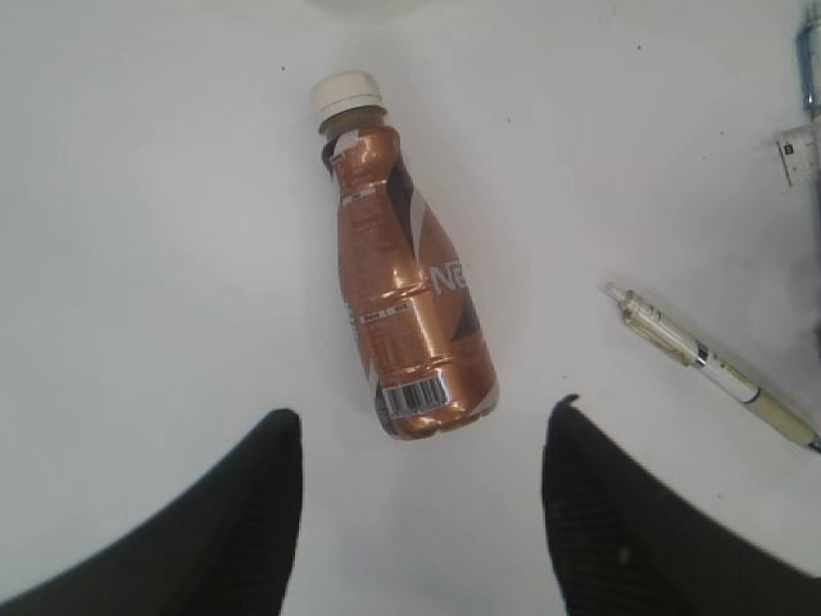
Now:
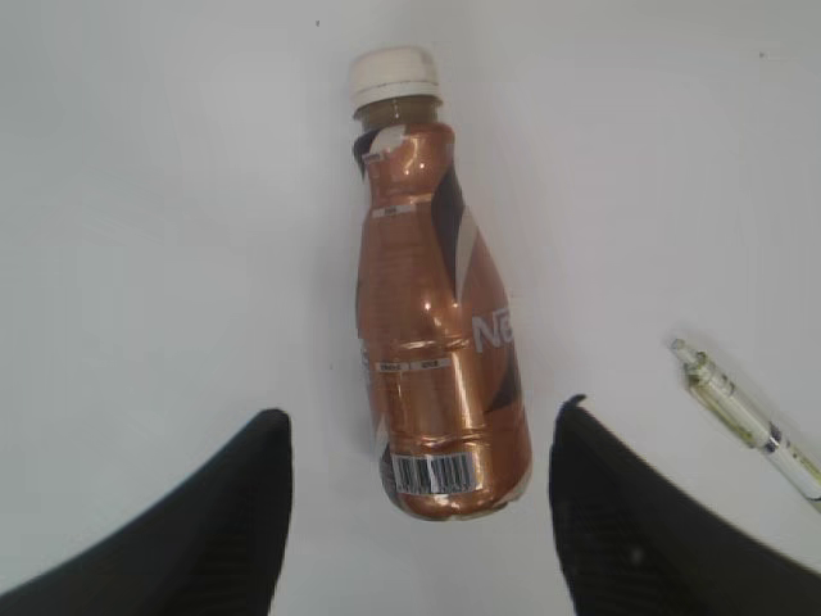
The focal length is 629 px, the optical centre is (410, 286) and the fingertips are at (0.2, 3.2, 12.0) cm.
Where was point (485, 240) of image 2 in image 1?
[433, 211]
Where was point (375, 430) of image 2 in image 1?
[367, 376]
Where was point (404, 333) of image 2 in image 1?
[378, 287]
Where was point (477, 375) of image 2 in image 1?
[440, 312]
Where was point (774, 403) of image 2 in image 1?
[694, 321]
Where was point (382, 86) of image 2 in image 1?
[337, 102]
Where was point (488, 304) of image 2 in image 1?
[441, 258]
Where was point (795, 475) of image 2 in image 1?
[727, 382]
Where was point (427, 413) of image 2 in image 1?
[405, 348]
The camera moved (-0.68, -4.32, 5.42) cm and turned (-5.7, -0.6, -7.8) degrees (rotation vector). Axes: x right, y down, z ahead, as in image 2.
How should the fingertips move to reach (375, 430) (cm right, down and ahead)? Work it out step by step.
In image 1: (367, 376)
Lens distortion: small
Without the rotation = (367, 376) rotated by (5.7, 0.6, 7.8) degrees = (366, 307)
Parallax in y = 307 - 430 = -123 px
Pixels from centre = 307 - 286 = 21 px
Depth = (focal length · move down - pixels from centre · move ahead) / parallax = (629 · (-4.32) - 21 · 5.42) / (-123) = (-2717.28 - 113.82) / (-123) = -2831.1 / (-123) = 23.0 cm
Right of the camera = (x - centre x) · depth / focal length = (375 - 410) · 23.0 / 629 = -1.3 cm
Down from the camera = (y - centre y) · depth / focal length = (430 - 286) · 23.0 / 629 = 5.3 cm
Offset = (right, down, depth) - fingertips = (-1.3, 5.3, 23.0) - (0.2, 3.2, 12.0) = (-1.5, 2.1, 11.0) cm
Is that point where the fingertips would close? no
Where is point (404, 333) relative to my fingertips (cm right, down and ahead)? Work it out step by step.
In image 1: (378, 287)
Lens distortion: small
Without the rotation = (378, 287) rotated by (5.7, 0.6, 7.8) degrees = (389, 220)
Parallax in y = 220 - 333 = -113 px
Pixels from centre = 220 - 286 = -66 px
Depth = (focal length · move down - pixels from centre · move ahead) / parallax = (629 · (-4.32) - (-66) · 5.42) / (-113) = (-2717.28 - (-357.72)) / (-113) = -2359.56 / (-113) = 20.9 cm
Right of the camera = (x - centre x) · depth / focal length = (404 - 410) · 20.9 / 629 = -0.2 cm
Down from the camera = (y - centre y) · depth / focal length = (333 - 286) · 20.9 / 629 = 1.6 cm
Offset = (right, down, depth) - fingertips = (-0.2, 1.6, 20.9) - (0.2, 3.2, 12.0) = (-0.4, -1.6, 8.9) cm
Is that point where the fingertips would close? no
